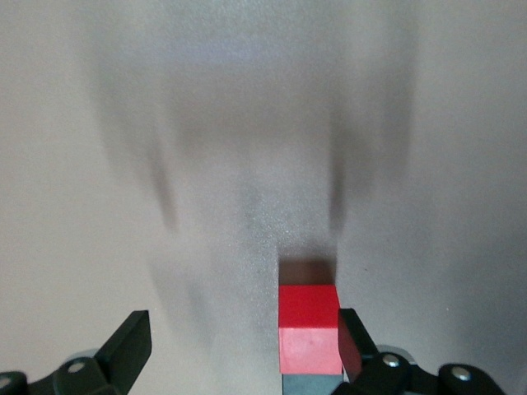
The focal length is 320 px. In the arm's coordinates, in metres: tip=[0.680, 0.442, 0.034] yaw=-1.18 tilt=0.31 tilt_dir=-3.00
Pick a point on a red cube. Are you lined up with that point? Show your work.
Red cube: at (308, 308)
Spot straight below the gripper: (251, 272)
Gap right in the picture ≈ 0.034 m
Gap up in the picture ≈ -0.007 m
Picture right, in the arm's axes = (cos(yaw), sin(yaw)) = (cos(-1.18), sin(-1.18)) = (0.381, -0.925)
Picture up, in the arm's axes = (-sin(yaw), cos(yaw)) = (0.925, 0.381)
Move = gap right × picture right + gap up × picture up = 0.034 × (0.381, -0.925) + (-0.007) × (0.925, 0.381) = (0.006, -0.034) m
Goal = tip + move = (0.680, 0.442) + (0.006, -0.034) = (0.686, 0.408) m
Distance to move = √(0.006² + (-0.034)²) = 0.035 m
Lined up (within 0.02 m)? 0.035 ≥ 0.02, so no
